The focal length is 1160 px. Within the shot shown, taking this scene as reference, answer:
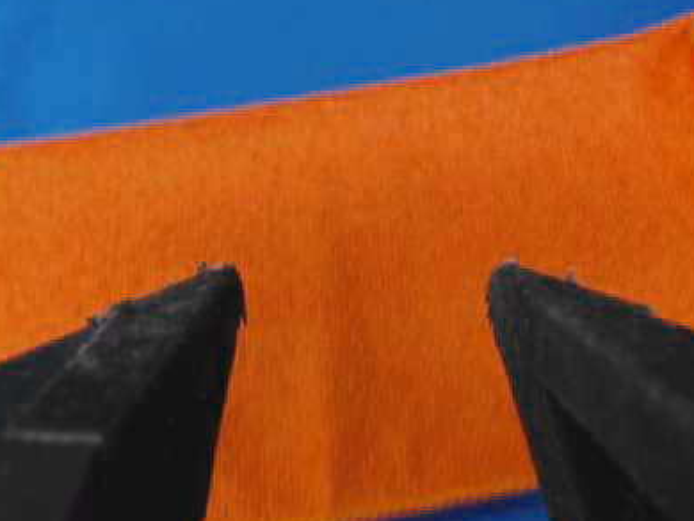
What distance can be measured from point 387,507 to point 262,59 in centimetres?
17.5

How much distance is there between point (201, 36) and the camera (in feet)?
1.37

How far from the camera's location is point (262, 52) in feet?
1.34

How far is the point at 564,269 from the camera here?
1.122 ft

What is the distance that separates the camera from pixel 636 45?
0.39 m

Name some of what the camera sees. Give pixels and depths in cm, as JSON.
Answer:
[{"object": "towel", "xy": [338, 269], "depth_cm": 34.6}]

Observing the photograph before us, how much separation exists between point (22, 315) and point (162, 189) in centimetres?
6.0

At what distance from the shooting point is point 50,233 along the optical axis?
36.3 centimetres

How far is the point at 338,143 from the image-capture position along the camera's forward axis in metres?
0.37

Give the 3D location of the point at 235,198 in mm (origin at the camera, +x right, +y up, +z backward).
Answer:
(-35, 20, -364)

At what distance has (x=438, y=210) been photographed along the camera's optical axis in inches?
14.02

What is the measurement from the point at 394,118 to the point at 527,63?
0.164 feet

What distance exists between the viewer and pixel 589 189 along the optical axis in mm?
357

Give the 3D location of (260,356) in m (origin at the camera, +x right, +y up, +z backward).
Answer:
(-0.025, -0.028, -0.334)

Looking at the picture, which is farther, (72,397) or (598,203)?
(598,203)

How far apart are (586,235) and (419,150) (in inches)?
2.38

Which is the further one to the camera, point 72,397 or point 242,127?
point 242,127
